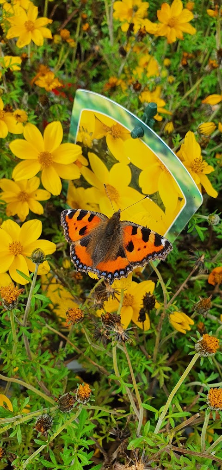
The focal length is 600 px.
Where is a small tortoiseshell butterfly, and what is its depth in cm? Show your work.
Pixel: (109, 243)
Opposite edges: (64, 233), (166, 255)
Span in the image = sqrt((166 - 64)^2 + (255 - 233)^2) = 104 px
Actual span: about 4.6 cm
Distance = focal length * actual span / span in the image = 600 * 4.6 / 104 = 26.5 cm
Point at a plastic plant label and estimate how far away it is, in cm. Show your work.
Pixel: (127, 168)
Opposite edges: (72, 109), (182, 228)
Span in the image = sqrt((182 - 72)^2 + (228 - 109)^2) = 162 px
Actual span: about 8.1 cm
Distance = focal length * actual span / span in the image = 600 * 8.1 / 162 = 30.0 cm
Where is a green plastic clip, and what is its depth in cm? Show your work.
Pixel: (146, 120)
Opposite edges: (134, 138), (156, 103)
Span in the image = sqrt((156 - 134)^2 + (138 - 103)^2) = 41 px
Actual span: about 2.0 cm
Distance = focal length * actual span / span in the image = 600 * 2.0 / 41 = 29.3 cm
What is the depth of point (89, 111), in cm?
30.8
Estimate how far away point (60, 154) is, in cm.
31.6
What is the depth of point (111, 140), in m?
0.305
